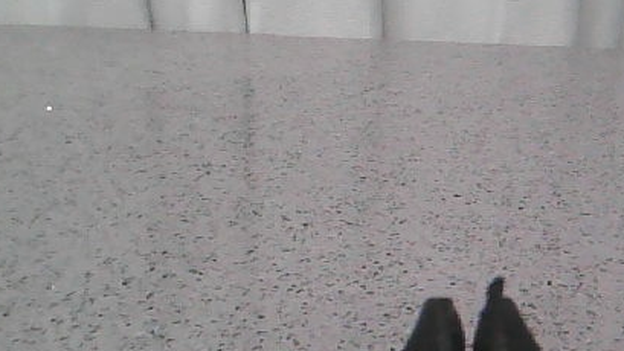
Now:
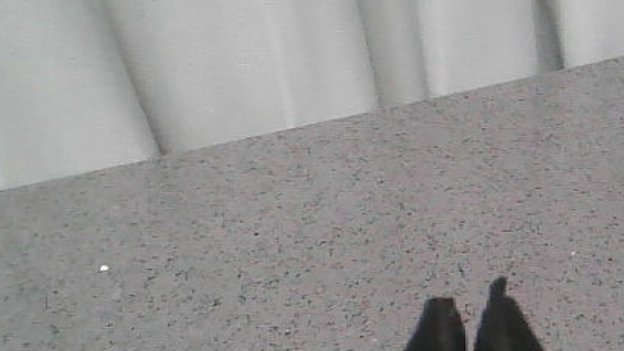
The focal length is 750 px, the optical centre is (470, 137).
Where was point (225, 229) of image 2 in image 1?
[432, 78]
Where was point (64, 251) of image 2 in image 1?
[302, 65]
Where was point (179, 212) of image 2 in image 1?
[396, 64]
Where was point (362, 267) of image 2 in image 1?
[548, 116]
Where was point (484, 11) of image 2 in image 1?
out of view
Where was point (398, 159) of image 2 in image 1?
[590, 71]
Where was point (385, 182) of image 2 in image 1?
[576, 80]
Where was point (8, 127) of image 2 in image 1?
out of view
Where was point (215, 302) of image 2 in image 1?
[418, 109]
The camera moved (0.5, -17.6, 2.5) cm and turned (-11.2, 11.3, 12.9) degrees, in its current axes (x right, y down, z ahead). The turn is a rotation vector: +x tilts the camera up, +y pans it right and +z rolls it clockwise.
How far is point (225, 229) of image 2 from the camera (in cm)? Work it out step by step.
Same point in image 1: (432, 78)
Lens distortion: small
With the camera's turn undone = (432, 78) rotated by (11.2, -11.3, -12.9) degrees = (246, -49)
Shift in y = -49 - 229 = -278 px
Pixels from centre = -49 - 137 = -186 px
Depth = (focal length * move down - pixels from centre * move ahead) / shift = (750 * (-17.6) - (-186) * 2.5) / (-278) = (-13200 - (-465)) / (-278) = -12735 / (-278) = 45.8 cm
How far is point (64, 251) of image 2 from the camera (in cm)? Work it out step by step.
Same point in image 1: (302, 65)
Lens distortion: small
With the camera's turn undone = (302, 65) rotated by (11.2, -11.3, -12.9) degrees = (98, -35)
Shift in y = -35 - 251 = -286 px
Pixels from centre = -35 - 137 = -172 px
Depth = (focal length * move down - pixels from centre * move ahead) / shift = (750 * (-17.6) - (-172) * 2.5) / (-286) = (-13200 - (-430)) / (-286) = -12770 / (-286) = 44.7 cm
